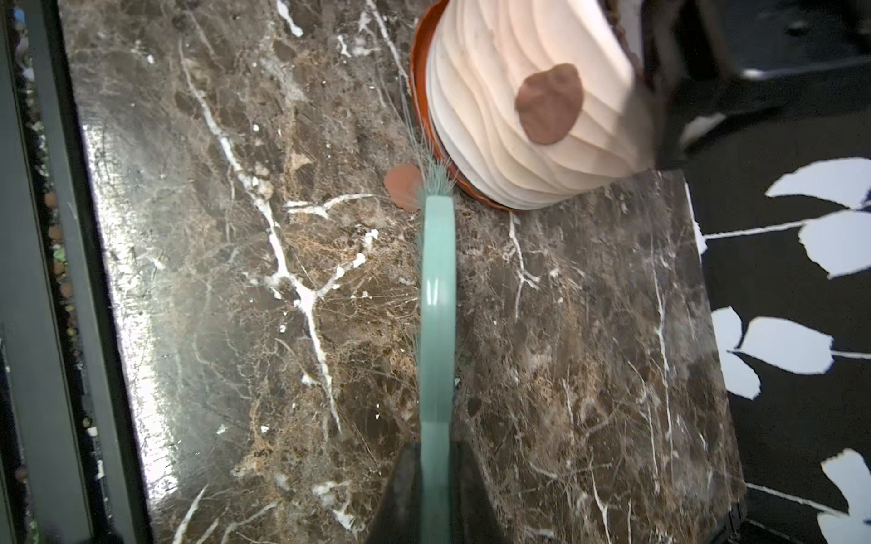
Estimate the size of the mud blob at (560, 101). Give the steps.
Physical size ≈ 4.0 cm
Edges: (519, 116), (583, 94)
Size in pixels = √((583 - 519)² + (116 - 94)²) = 68 px
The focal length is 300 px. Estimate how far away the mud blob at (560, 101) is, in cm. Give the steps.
Distance = focal length × physical size / size in pixels = 300 × 4.0 / 68 = 17.6 cm
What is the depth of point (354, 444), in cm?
24.5
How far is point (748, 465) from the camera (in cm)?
51.0
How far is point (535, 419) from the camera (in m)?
0.323
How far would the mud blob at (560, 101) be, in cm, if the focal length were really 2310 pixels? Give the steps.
Distance = focal length × physical size / size in pixels = 2310 × 4.0 / 68 = 135.9 cm
